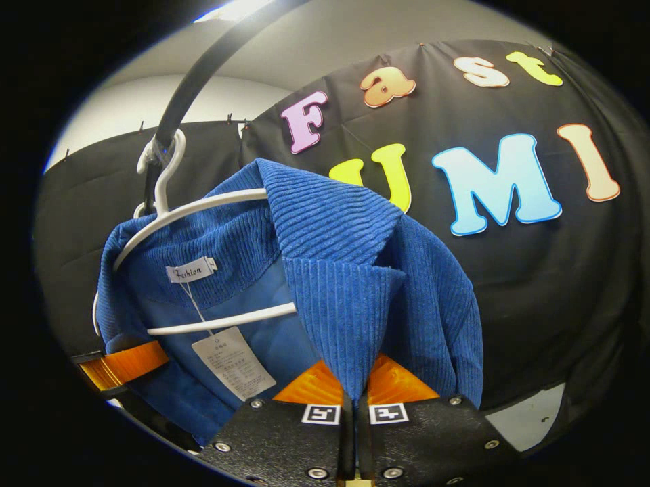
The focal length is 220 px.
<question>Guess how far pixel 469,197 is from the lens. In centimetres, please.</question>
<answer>51 centimetres</answer>
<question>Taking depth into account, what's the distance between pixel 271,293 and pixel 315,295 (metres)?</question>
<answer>0.08 metres</answer>
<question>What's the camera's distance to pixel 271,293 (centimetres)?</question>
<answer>16 centimetres</answer>
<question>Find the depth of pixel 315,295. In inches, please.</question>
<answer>4 inches</answer>
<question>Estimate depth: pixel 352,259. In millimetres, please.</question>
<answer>96 millimetres</answer>
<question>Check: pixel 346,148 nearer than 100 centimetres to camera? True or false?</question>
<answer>True</answer>
